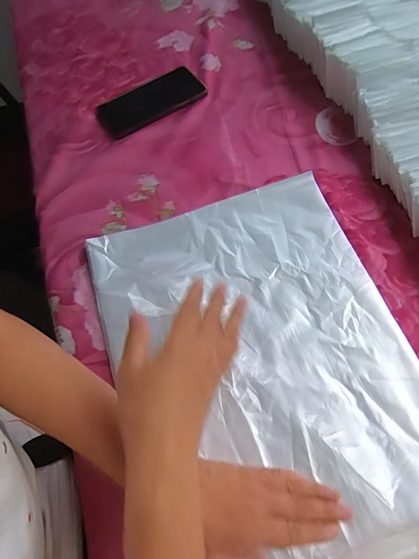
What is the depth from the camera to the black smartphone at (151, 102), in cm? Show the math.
Opposite edges: (101, 127), (198, 79)
Actual span parallel to the image plane ≈ 17.3 cm
Span in the image = sqrt((198 - 101)^2 + (127 - 79)^2) = 108 px
Focal length ≈ 350 px
Distance = focal length * actual span / span in the image = 350 * 17.3 / 108 = 56.1 cm
